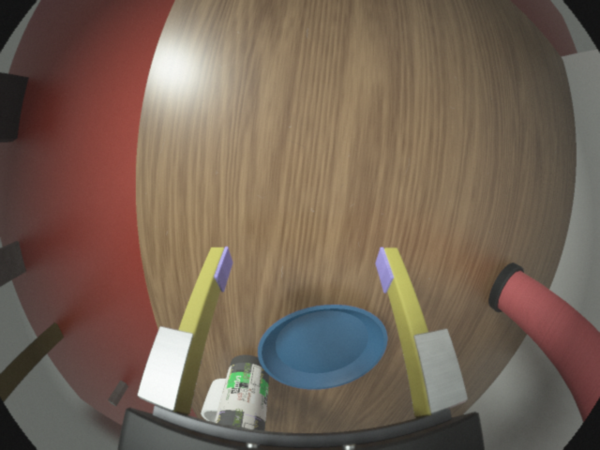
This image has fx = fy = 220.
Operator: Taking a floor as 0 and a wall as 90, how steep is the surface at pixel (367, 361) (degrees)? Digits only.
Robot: 47
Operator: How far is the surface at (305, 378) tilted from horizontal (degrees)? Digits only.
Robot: 44
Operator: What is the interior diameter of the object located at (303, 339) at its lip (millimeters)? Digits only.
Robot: 150
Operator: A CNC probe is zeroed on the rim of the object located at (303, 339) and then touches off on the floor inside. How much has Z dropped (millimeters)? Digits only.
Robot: 17
